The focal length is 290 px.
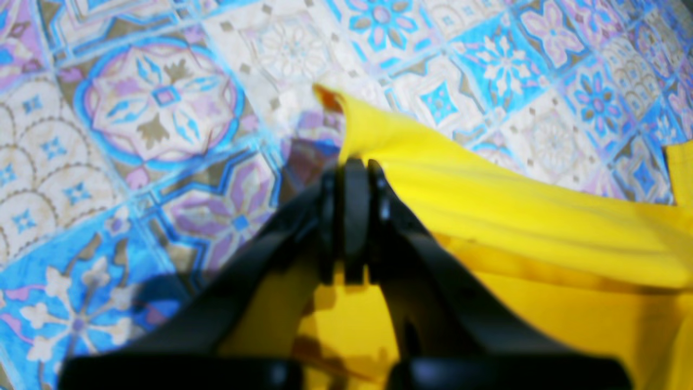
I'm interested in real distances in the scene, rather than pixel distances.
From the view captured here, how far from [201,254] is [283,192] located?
0.196 feet

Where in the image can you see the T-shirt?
(514, 216)

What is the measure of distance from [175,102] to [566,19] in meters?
0.397

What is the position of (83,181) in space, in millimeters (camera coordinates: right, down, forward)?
(-148, -9, 160)

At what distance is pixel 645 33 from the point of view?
14.38 inches

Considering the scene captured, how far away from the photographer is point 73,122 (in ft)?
0.541

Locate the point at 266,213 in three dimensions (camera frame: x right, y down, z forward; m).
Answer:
(-0.054, 0.010, 0.183)

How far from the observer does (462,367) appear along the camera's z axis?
0.039 metres

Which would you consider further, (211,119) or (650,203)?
(650,203)

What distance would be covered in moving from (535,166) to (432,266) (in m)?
0.237

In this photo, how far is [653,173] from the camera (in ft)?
1.009

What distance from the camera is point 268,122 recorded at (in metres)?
0.196

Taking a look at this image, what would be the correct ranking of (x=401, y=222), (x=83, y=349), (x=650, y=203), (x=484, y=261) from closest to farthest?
(x=401, y=222)
(x=83, y=349)
(x=484, y=261)
(x=650, y=203)

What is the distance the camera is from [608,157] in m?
0.289

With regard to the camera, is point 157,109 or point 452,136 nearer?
point 157,109

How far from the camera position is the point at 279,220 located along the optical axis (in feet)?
0.294

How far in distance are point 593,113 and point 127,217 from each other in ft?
1.337

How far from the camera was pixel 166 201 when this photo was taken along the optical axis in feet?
0.556
